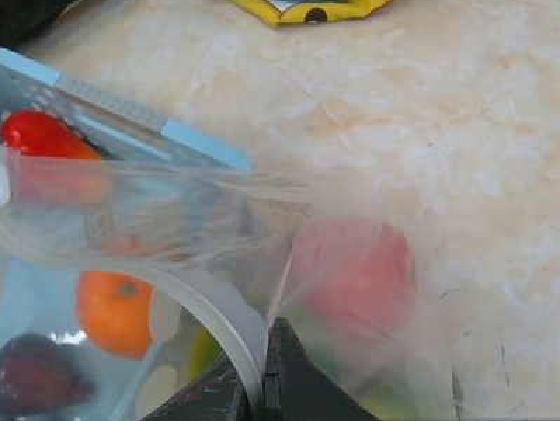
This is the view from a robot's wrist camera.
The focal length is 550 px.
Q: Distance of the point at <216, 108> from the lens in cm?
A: 42.4 cm.
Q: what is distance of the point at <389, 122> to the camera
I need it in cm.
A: 40.5 cm.
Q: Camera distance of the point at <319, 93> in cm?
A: 42.0 cm.
